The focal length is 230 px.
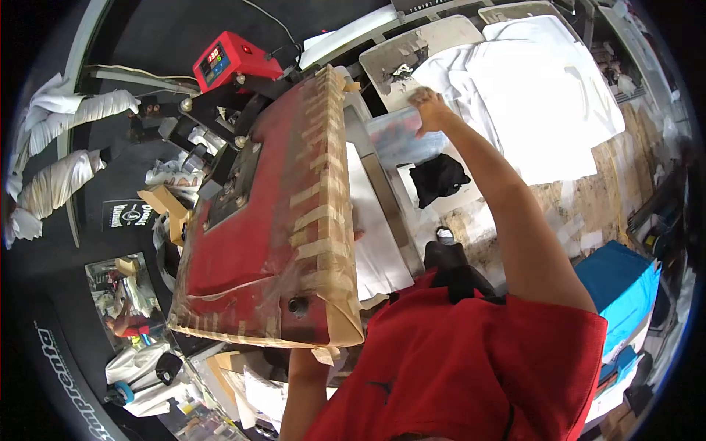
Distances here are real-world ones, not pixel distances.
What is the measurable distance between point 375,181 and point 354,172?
5.3cm

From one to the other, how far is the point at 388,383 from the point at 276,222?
0.800 ft

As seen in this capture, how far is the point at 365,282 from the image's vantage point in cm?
56.4

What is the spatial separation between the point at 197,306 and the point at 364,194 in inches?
16.11

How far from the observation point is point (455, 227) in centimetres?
128.3

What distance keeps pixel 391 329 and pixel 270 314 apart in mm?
270

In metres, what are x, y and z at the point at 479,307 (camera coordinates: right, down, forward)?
(0.170, 0.124, 0.258)

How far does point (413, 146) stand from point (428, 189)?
0.412 feet

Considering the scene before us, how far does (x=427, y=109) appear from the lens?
1.559 feet

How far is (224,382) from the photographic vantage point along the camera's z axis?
128.5 centimetres

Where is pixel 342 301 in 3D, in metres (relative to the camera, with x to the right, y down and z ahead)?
(-0.008, 0.061, 0.154)

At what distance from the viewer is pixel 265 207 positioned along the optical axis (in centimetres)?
24.5

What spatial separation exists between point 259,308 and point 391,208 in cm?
38.1

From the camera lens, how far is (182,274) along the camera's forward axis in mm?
323

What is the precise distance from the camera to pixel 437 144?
562 mm

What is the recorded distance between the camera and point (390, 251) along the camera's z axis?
1.720 ft

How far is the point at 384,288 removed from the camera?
1.803 feet

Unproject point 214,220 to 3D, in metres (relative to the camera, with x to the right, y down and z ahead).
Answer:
(-0.223, 0.008, 0.315)
